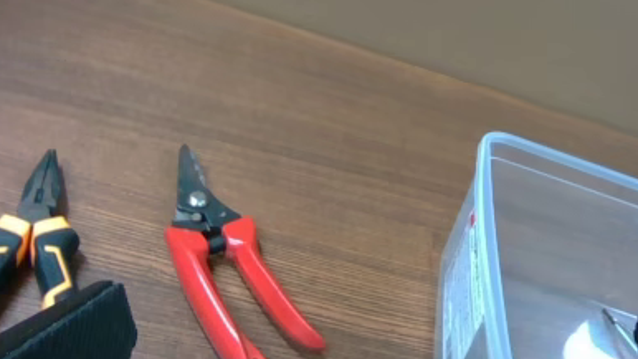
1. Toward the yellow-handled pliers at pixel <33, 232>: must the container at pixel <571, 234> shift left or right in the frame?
left
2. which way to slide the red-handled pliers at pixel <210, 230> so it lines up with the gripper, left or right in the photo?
right
